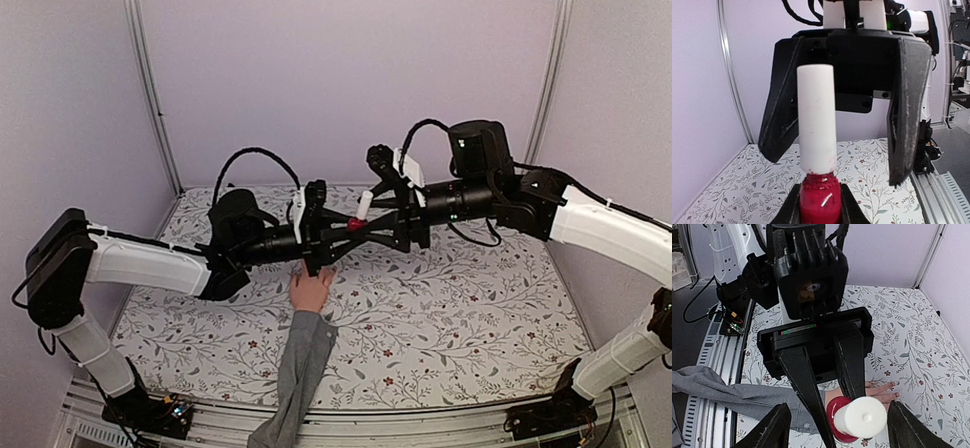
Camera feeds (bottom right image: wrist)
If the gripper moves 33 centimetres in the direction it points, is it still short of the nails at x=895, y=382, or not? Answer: no
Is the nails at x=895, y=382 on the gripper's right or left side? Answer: Confirmed: right.
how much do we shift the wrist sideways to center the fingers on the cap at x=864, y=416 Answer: 0.9 centimetres right or so.
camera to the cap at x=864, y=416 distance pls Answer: 5.9 centimetres or so.
